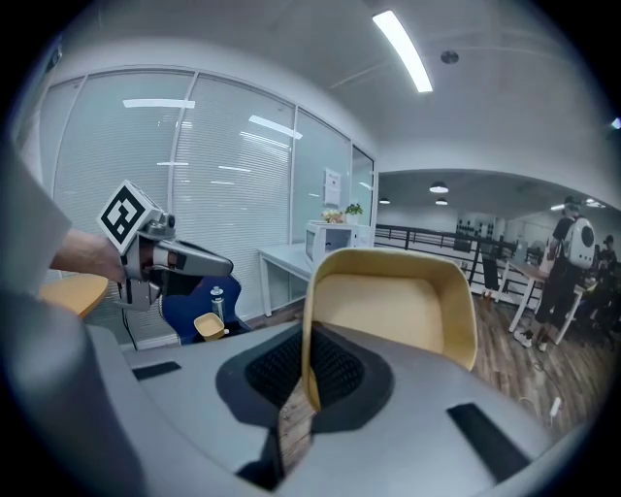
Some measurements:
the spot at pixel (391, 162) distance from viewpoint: 8.4 ft
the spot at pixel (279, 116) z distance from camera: 4.0 ft
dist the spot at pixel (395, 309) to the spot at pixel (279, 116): 6.1 ft
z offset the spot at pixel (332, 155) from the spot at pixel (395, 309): 5.5 ft
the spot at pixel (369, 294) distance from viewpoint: 0.5 ft
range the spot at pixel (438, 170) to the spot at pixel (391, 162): 3.1 ft
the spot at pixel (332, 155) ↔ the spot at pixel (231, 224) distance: 5.2 ft
